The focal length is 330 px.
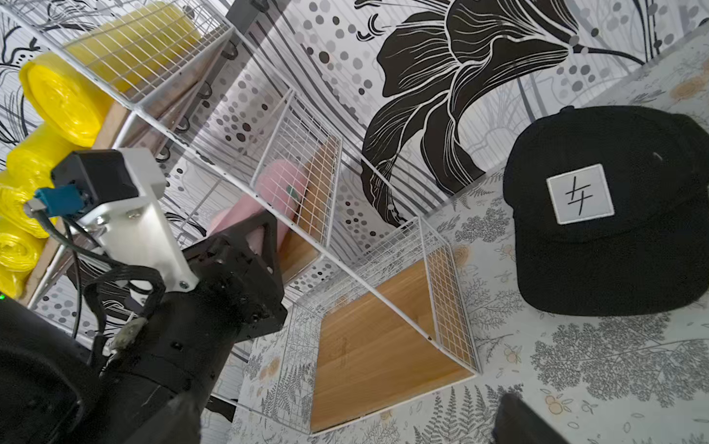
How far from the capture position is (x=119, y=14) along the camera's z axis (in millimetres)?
446

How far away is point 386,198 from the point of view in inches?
24.76

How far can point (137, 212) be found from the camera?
19.8cm

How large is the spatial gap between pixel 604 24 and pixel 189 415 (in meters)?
0.599

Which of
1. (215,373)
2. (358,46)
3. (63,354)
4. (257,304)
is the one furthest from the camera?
(358,46)

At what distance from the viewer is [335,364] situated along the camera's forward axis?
0.550 metres

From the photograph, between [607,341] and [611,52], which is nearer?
[607,341]

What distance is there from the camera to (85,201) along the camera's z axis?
181 mm

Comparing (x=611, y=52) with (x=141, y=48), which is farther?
(x=611, y=52)

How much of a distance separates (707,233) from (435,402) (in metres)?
0.308

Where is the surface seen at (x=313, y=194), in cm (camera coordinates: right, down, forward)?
(-4.4, -2.7, 34.7)

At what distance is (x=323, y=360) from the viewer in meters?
0.575

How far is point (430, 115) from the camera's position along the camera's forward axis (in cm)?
53.0

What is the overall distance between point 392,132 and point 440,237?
0.591 feet

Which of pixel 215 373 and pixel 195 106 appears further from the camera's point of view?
pixel 195 106

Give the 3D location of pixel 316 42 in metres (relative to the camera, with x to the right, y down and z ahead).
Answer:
(-0.055, -0.241, 0.471)

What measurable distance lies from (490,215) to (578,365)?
0.227 m

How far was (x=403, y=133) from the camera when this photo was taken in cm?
55.0

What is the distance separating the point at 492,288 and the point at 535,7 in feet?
1.150

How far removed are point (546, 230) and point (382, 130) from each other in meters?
0.288

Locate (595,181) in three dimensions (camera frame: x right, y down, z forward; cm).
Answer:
(23.8, -3.7, 32.9)

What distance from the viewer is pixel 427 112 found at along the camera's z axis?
1.731 ft

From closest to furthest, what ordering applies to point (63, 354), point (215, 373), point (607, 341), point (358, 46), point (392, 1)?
1. point (63, 354)
2. point (215, 373)
3. point (607, 341)
4. point (392, 1)
5. point (358, 46)
